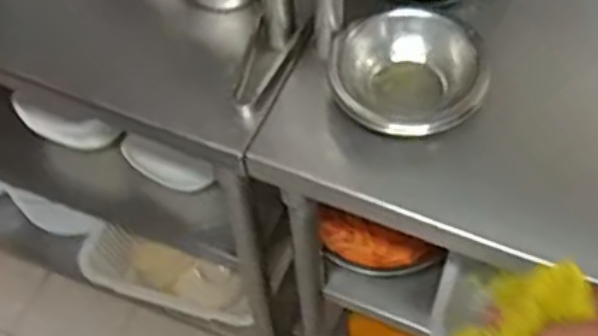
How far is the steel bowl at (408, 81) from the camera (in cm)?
78.8
